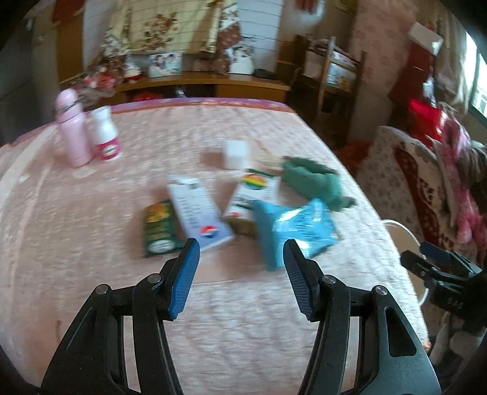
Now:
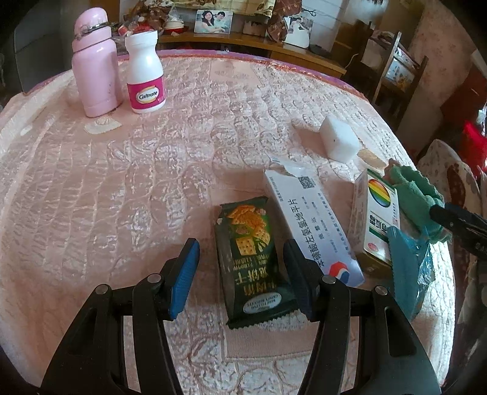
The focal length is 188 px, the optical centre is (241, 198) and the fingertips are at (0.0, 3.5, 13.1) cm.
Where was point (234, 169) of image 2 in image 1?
[157, 187]
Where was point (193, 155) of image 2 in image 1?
[137, 183]
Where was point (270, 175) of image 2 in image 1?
[172, 186]
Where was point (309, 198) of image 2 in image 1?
[194, 194]
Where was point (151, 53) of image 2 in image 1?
[108, 123]
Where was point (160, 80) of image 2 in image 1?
[116, 139]
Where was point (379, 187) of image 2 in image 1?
[254, 178]
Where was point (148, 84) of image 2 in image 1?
[109, 143]
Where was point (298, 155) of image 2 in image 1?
[203, 172]
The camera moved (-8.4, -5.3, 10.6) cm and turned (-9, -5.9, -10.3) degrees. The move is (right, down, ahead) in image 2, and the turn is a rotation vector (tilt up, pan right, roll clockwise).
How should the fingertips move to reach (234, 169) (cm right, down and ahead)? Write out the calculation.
Same point in image 1: (157, 187)
Lens distortion: too large to triangulate
Depth ≈ 17.1 cm
Right of the camera = (x - centre x) * depth / focal length = (234 - 241) * 17.1 / 188 = -0.6 cm
Down from the camera = (y - centre y) * depth / focal length = (169 - 198) * 17.1 / 188 = -2.6 cm
From the fingertips = (right, down, depth) - fingertips = (-0.6, -2.6, 17.1) - (0.0, 3.5, 13.1) = (-0.6, -6.1, 4.0) cm
Is that point where the fingertips would close? no
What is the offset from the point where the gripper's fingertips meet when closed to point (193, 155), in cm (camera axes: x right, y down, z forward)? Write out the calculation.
Same point in image 1: (137, 183)
Lens distortion: too large to triangulate
Depth ≈ 17.2 cm
Right of the camera ≈ -4.5 cm
Down from the camera ≈ -4.1 cm
From the fingertips = (right, down, depth) - fingertips = (-4.5, -4.1, 17.2) - (0.0, 3.5, 13.1) = (-4.5, -7.6, 4.1) cm
Is that point where the fingertips would close? no
